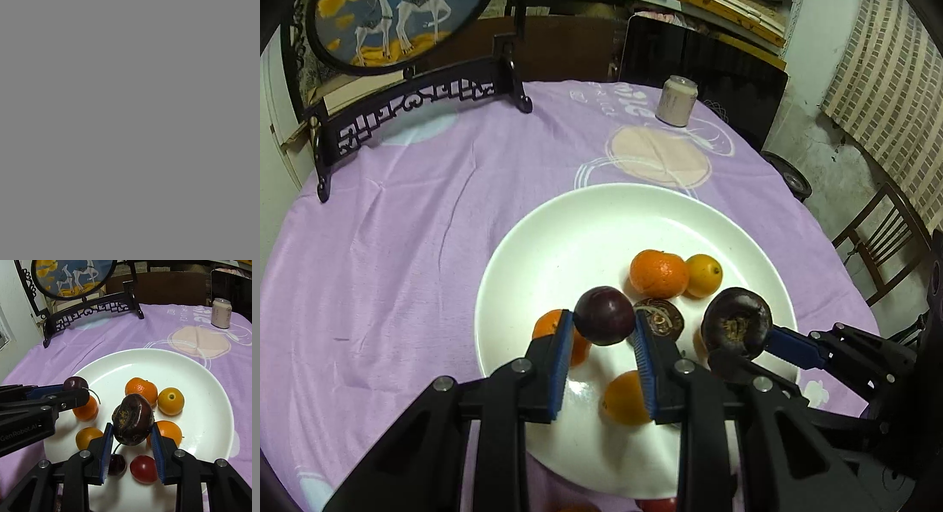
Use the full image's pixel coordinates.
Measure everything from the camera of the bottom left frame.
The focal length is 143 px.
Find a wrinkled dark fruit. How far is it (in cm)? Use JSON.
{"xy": [132, 422], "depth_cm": 10.3}
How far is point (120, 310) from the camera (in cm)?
48.8
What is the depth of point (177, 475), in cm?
6.2
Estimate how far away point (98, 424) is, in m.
0.197
